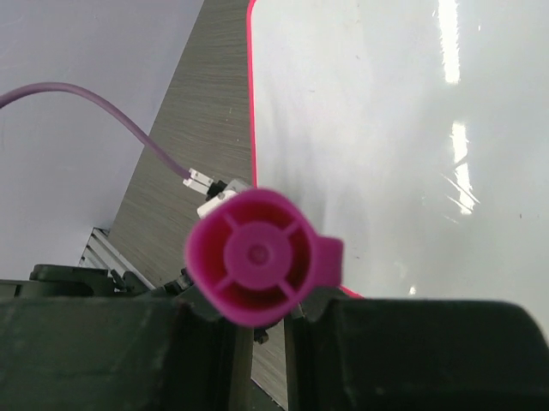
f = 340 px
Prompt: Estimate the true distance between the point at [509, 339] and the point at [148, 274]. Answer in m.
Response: Close to 0.636 m.

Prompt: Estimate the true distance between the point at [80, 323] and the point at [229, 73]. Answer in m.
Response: Close to 0.625 m.

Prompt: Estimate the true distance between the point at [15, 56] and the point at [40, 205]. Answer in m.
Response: Close to 0.288 m.

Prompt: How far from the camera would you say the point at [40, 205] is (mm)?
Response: Close to 694 mm.

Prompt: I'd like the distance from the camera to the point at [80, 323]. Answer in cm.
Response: I'd say 3.3 cm.

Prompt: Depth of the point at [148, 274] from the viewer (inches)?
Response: 23.8 in, roughly.

